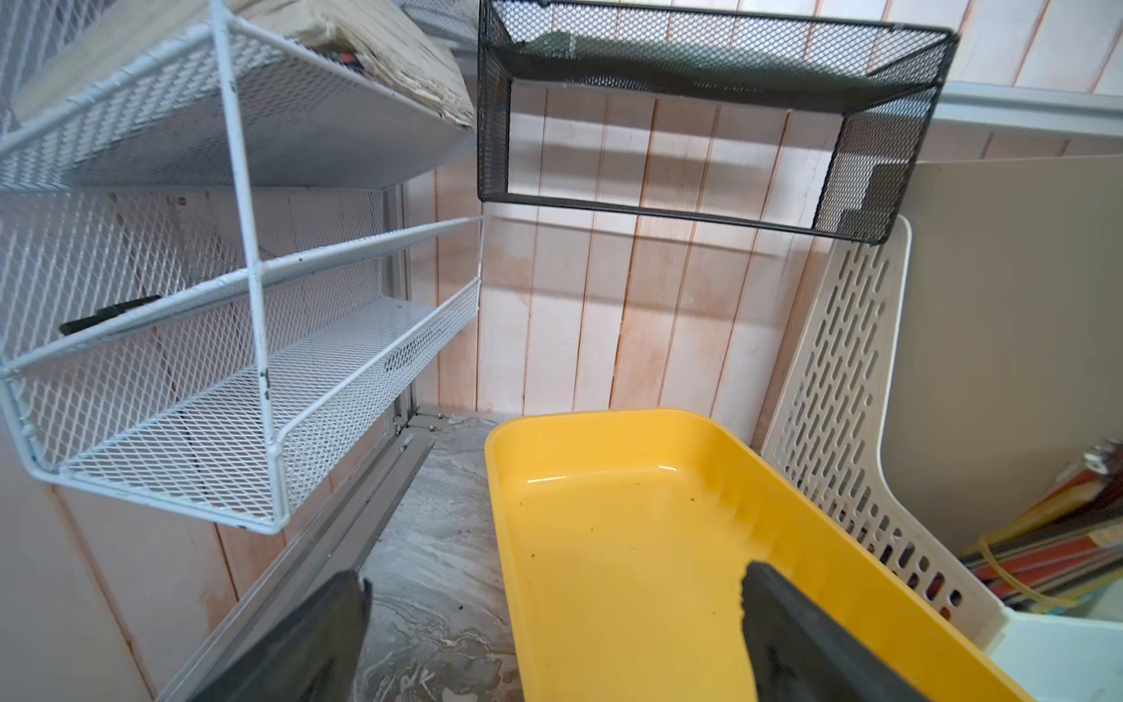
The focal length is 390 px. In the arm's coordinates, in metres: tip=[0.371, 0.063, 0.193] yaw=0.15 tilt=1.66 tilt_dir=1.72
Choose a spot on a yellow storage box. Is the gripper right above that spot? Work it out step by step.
Yellow storage box: pixel (637, 547)
Going straight down, the gripper lands: below the picture
Gap right in the picture ~ 0.088 m
Gap up in the picture ~ 0.191 m
Picture right, in the arm's axes = (cos(yaw), sin(yaw)) = (cos(0.15), sin(0.15)) = (0.989, 0.149)
Picture up, in the arm's axes = (-sin(yaw), cos(yaw)) = (-0.149, 0.989)
Move = gap right * picture right + gap up * picture up = 0.088 * (0.989, 0.149) + 0.191 * (-0.149, 0.989) = (0.059, 0.202) m
Goal = tip + move = (0.371, 0.063) + (0.059, 0.202) = (0.430, 0.265) m
Distance to move = sqrt(0.059**2 + 0.202**2) = 0.210 m
Lined up (within 0.02 m)? 0.210 >= 0.02, so no
